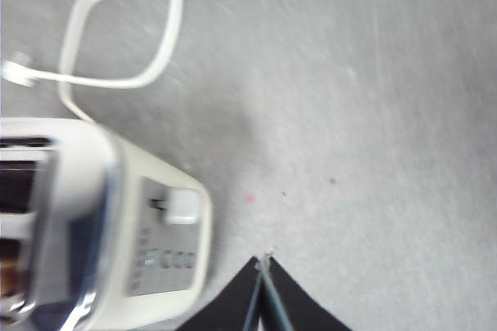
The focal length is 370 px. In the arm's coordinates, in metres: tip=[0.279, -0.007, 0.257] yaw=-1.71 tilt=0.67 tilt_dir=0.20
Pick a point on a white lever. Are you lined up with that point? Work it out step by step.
White lever: at (181, 207)
Spot straight below the gripper: (329, 280)
Gap right in the picture ≈ -0.093 m
Gap up in the picture ≈ 0.047 m
Picture right, in the arm's axes = (cos(yaw), sin(yaw)) = (cos(-1.71), sin(-1.71)) = (-0.139, -0.990)
Picture up, in the arm's axes = (-sin(yaw), cos(yaw)) = (0.990, -0.139)
Move = gap right × picture right + gap up × picture up = -0.093 × (-0.139, -0.990) + 0.047 × (0.990, -0.139) = (0.059, 0.086) m
Target = tip + move = (0.279, -0.007) + (0.059, 0.086) = (0.338, 0.079) m
Distance to move = √(0.059² + 0.086²) = 0.104 m
Lined up (within 0.02 m)? 0.104 ≥ 0.02, so no
